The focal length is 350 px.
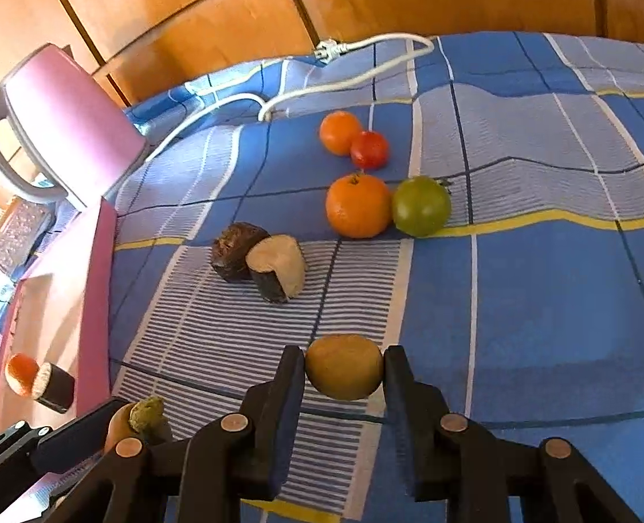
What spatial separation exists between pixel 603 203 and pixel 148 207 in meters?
0.38

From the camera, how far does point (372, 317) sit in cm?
17.1

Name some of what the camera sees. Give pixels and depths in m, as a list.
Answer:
- green tomato (421,206): 0.178 m
- blue checked bedspread (579,291): 0.134 m
- red tomato (368,149): 0.237 m
- brownish kiwi (344,366): 0.111 m

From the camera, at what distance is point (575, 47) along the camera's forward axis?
0.26 m

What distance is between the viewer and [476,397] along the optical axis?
0.13 meters

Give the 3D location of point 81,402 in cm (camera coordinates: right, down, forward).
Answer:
(-14.3, 8.2, 16.0)

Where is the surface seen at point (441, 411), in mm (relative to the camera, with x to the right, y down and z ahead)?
(31, 40, 83)

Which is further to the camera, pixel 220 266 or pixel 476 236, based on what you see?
pixel 220 266

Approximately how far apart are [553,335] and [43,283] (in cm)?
52.1

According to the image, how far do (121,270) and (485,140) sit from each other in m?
0.32

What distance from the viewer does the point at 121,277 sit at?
0.902ft

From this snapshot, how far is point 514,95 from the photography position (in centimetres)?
24.2

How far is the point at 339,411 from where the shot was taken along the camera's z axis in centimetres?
14.3

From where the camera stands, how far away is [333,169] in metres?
0.26

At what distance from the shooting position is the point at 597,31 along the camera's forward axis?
0.27 metres

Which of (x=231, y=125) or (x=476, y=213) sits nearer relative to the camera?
(x=476, y=213)

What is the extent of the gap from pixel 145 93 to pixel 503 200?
0.59 meters
